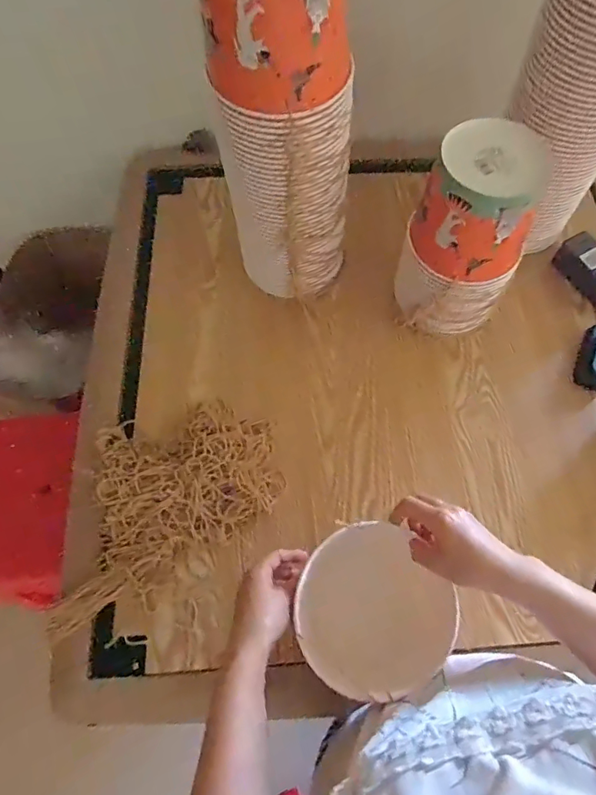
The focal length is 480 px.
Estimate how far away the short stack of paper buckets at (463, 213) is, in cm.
65.2
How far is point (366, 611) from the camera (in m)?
0.465
